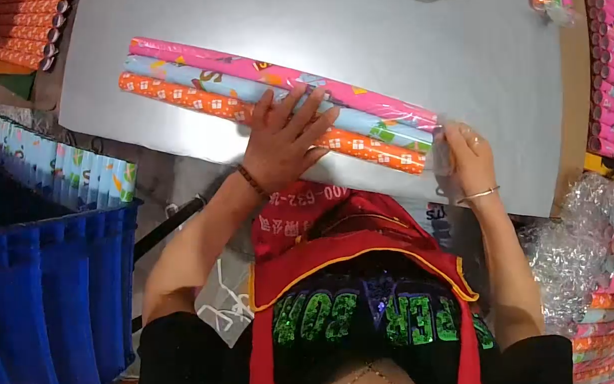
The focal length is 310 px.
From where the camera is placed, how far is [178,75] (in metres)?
0.393

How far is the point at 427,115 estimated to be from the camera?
361 mm

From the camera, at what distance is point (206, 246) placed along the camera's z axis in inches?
14.76

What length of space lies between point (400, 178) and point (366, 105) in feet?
0.414

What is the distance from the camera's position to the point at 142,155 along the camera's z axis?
1033 millimetres

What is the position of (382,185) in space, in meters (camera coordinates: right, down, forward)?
(0.109, -0.009, 0.437)

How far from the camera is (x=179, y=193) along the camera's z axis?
3.426ft

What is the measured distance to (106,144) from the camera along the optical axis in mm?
1028

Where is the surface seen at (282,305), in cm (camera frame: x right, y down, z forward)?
(-2.3, 10.4, 26.7)

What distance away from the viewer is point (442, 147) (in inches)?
14.47

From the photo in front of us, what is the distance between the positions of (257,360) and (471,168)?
306mm

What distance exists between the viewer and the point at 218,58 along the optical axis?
1.241ft

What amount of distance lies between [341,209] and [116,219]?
41.4cm

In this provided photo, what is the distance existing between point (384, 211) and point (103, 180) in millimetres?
548

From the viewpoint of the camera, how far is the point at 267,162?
0.382 m

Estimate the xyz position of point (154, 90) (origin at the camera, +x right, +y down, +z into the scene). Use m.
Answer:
(-0.228, -0.144, 0.398)
